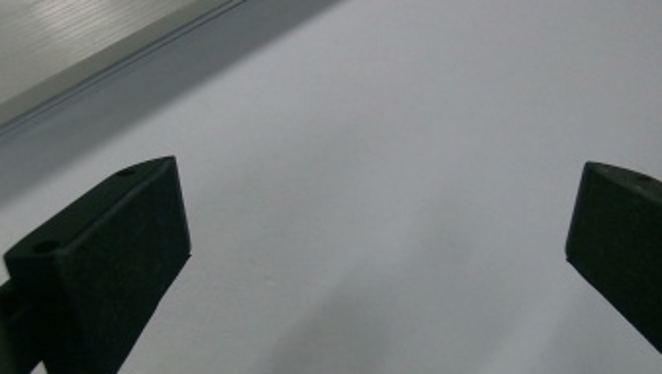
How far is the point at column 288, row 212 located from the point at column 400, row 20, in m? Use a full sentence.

The 3D distance between the point at column 288, row 212 and the point at column 400, row 20 comes to 0.138m.

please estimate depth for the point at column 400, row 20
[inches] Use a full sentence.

The point at column 400, row 20 has a depth from the camera of 9.5in.

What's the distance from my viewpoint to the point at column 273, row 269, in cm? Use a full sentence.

In this image, the depth of the point at column 273, row 269 is roughly 15.9cm.

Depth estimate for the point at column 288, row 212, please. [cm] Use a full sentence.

The point at column 288, row 212 is at a depth of 17.2cm.

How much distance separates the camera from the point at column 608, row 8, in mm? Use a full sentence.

Measured from the camera, the point at column 608, row 8 is 241mm away.

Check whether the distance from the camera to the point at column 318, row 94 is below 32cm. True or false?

True

